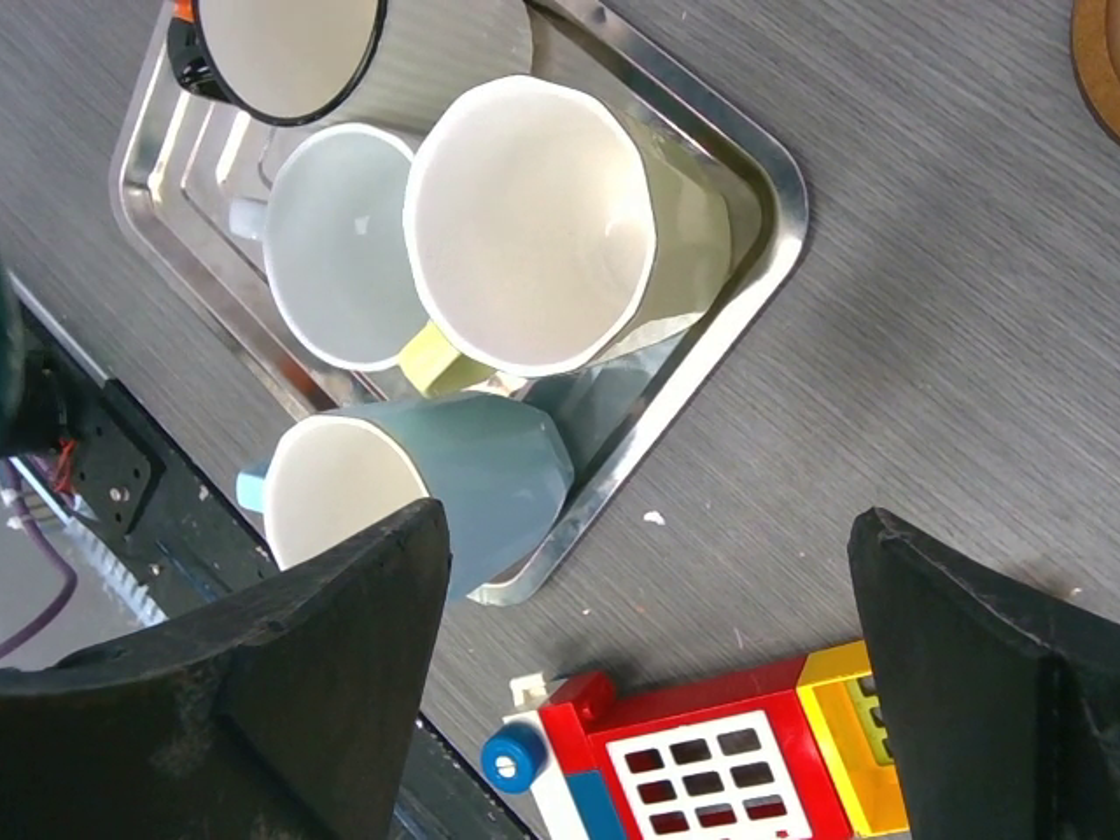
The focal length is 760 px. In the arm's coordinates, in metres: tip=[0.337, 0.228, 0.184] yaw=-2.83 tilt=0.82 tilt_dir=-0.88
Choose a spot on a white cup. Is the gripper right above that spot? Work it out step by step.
White cup: at (314, 60)
Spot straight below the gripper: (810, 421)
Error right in the image ≈ -0.155 m
Error up in the image ≈ 0.131 m
Image right, in the arm's axes = (cos(yaw), sin(yaw)) = (cos(-2.83), sin(-2.83)) = (-0.952, -0.307)
Image up, in the arm's axes = (-sin(yaw), cos(yaw)) = (0.307, -0.952)
Move = error right × image right + error up × image up = -0.155 × (-0.952, -0.307) + 0.131 × (0.307, -0.952) = (0.188, -0.077) m
Target = tip + move = (0.337, 0.228) + (0.188, -0.077) = (0.525, 0.151) m
Length of the move = √(0.188² + (-0.077)²) = 0.203 m
Lined up (within 0.02 m)? 0.203 ≥ 0.02, so no
